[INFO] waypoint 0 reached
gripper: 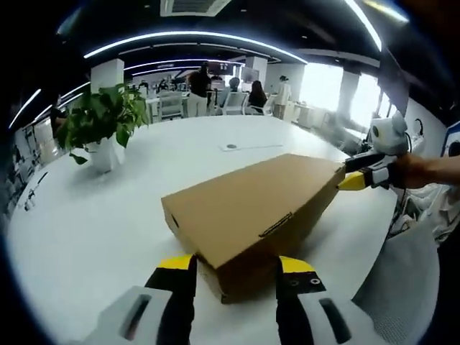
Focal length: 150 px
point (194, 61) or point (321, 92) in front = point (321, 92)
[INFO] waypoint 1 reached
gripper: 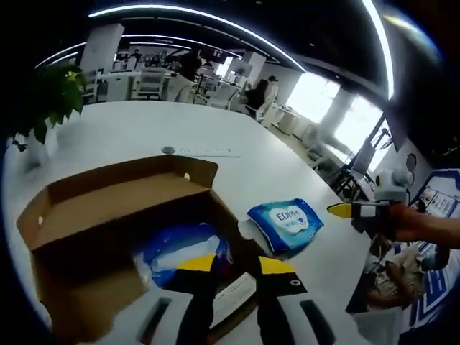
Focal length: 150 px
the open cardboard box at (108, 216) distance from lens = 0.4 ft
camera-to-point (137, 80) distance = 5.9 ft
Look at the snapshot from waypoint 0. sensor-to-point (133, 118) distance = 1.3 ft
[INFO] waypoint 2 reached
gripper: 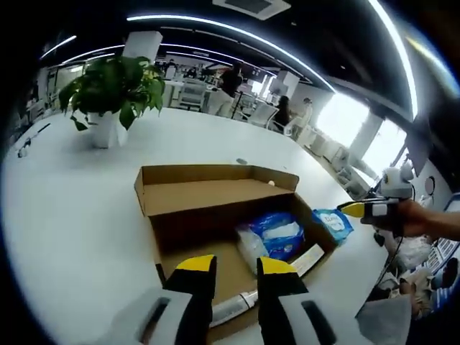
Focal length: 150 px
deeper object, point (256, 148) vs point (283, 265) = point (256, 148)
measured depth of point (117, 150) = 1.1 ft
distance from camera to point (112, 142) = 1.1 ft
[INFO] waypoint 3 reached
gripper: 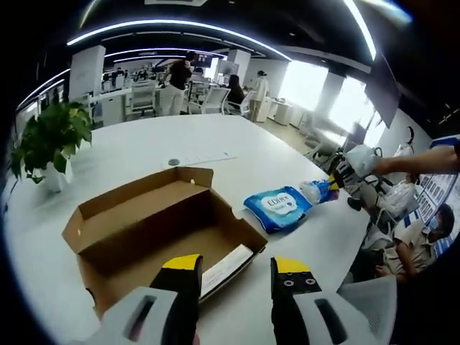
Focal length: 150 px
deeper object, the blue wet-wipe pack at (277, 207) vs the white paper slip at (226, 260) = the blue wet-wipe pack
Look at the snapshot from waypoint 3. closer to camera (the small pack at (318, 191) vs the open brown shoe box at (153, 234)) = the open brown shoe box
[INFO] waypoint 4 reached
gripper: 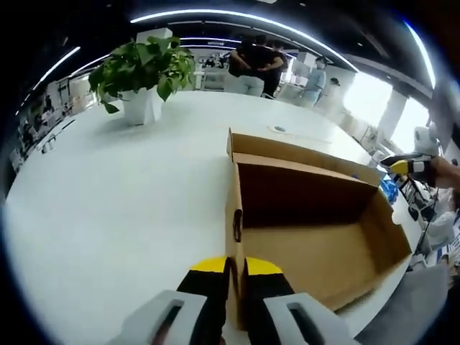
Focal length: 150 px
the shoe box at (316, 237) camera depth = 0.6 ft
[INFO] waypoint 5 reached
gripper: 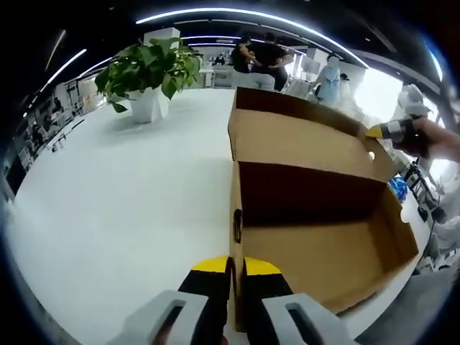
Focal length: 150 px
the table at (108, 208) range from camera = 0.6 ft
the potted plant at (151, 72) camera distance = 0.9 ft
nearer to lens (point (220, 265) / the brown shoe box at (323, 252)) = point (220, 265)
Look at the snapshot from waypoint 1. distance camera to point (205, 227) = 0.7 ft
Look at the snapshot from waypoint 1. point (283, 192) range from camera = 1.5 ft
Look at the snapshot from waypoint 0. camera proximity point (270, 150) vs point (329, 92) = point (270, 150)
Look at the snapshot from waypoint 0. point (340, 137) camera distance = 6.0 ft
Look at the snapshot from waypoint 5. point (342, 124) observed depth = 0.8 ft
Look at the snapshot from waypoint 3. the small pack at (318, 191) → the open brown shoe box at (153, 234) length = 1.4 ft
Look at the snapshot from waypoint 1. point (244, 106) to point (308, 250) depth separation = 7.1 ft
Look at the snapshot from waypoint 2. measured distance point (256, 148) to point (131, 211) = 1.9 ft
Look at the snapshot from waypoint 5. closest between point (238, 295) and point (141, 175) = point (238, 295)
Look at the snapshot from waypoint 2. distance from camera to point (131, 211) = 0.8 ft
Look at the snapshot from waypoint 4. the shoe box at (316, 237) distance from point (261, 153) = 0.6 ft
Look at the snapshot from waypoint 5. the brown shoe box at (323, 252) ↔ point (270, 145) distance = 0.5 ft
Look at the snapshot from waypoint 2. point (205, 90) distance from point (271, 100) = 5.1 ft
